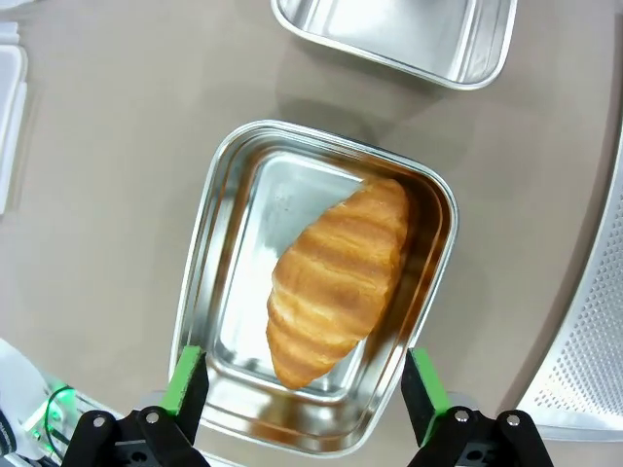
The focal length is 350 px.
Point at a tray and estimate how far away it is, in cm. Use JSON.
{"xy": [277, 172], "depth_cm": 21.4}
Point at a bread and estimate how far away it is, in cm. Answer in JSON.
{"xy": [336, 276], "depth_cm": 18.5}
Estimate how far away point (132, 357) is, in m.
0.260
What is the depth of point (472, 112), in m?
0.201
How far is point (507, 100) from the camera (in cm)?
19.7
